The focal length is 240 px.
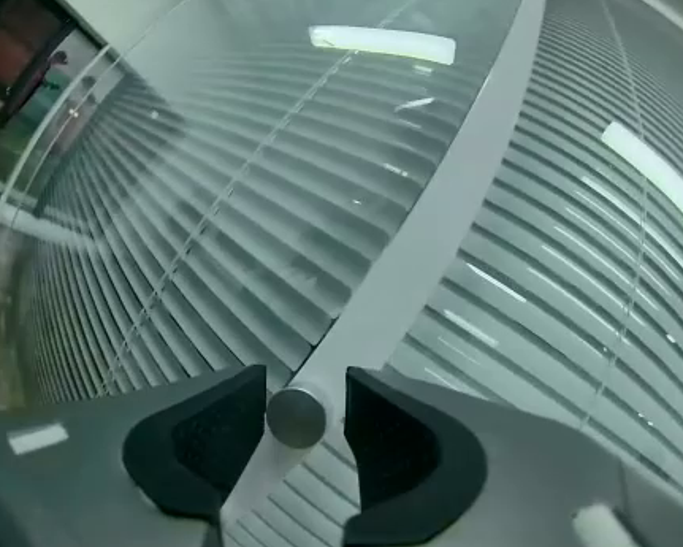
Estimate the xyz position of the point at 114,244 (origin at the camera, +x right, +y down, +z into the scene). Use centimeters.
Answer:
(-27.9, -3.2, 22.0)

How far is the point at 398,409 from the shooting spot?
67mm

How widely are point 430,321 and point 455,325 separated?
0.015 meters

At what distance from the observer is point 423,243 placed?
0.125 metres

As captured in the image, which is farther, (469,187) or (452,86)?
(452,86)

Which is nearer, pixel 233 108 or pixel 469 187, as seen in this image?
pixel 469 187

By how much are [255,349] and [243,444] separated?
80mm

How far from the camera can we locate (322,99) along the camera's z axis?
20.0cm

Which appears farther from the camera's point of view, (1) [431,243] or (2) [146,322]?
(2) [146,322]

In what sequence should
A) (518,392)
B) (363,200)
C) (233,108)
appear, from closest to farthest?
(518,392), (363,200), (233,108)

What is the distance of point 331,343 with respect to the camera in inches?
4.81

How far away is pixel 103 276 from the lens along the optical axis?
0.214m

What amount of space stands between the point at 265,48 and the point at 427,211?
349 millimetres

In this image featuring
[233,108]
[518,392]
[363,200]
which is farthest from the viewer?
[233,108]

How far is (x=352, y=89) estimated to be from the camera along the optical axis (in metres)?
0.196

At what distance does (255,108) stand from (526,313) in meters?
0.301

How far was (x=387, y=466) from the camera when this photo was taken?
0.071 metres

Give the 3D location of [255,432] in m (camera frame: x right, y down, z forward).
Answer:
(-0.036, 0.072, 0.092)

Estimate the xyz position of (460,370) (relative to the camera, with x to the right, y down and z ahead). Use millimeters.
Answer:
(66, 54, 124)

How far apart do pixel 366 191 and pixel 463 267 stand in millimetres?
83

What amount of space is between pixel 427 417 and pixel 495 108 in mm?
190

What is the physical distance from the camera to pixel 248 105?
22.3cm

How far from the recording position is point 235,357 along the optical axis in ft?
0.519
